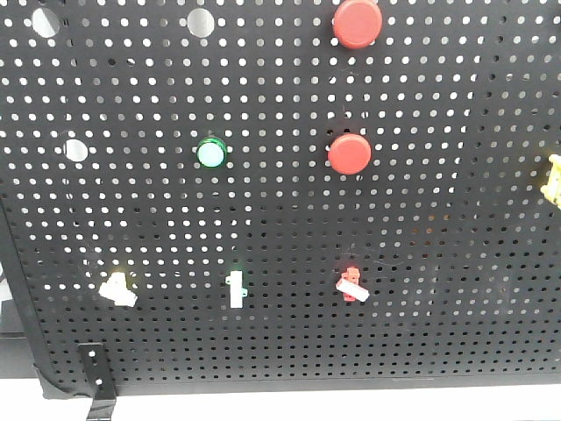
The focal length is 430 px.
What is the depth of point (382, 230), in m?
0.45
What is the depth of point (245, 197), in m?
0.43
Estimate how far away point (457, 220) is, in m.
0.46
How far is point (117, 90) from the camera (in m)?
0.38
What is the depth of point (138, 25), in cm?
35.9
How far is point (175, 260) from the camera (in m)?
0.46
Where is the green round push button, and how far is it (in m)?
(211, 152), 0.394 m
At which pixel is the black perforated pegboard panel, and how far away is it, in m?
(192, 189), 0.422 m
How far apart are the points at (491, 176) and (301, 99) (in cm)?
20.8
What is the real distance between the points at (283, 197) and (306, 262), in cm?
8.1
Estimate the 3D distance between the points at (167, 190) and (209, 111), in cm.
8.9
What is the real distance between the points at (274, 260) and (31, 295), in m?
0.27
